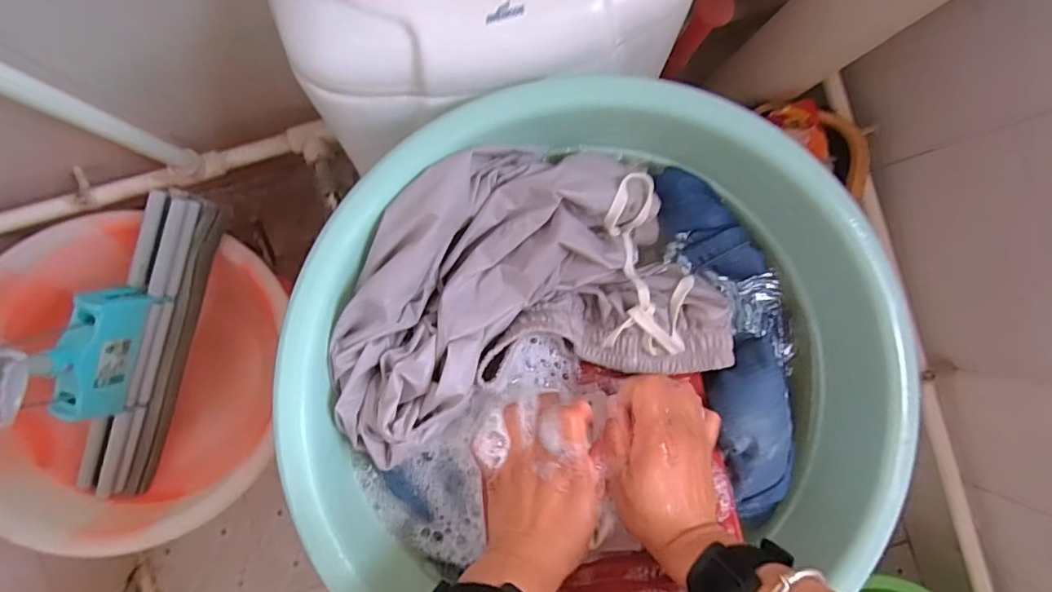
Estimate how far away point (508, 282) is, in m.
0.388
